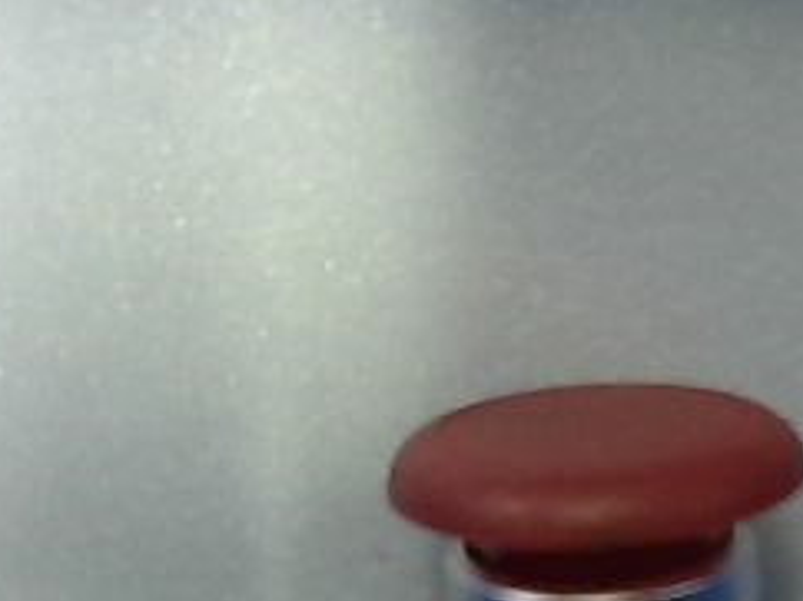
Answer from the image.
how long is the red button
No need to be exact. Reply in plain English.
The longest measurement of the red button is around 36 mm.

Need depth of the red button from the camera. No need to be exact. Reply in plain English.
The red button lies at roughly 130 mm from the camera.

